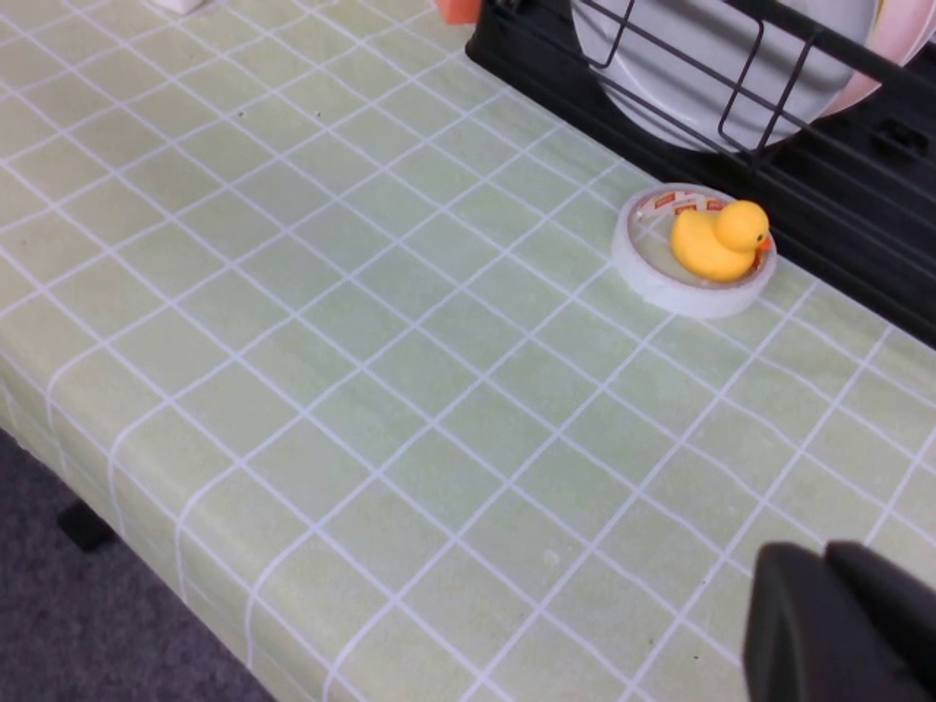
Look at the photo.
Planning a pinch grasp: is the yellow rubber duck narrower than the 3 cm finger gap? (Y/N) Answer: N
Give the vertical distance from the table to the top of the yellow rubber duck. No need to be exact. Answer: 4 cm
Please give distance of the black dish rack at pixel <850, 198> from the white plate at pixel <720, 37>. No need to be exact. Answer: 13 cm
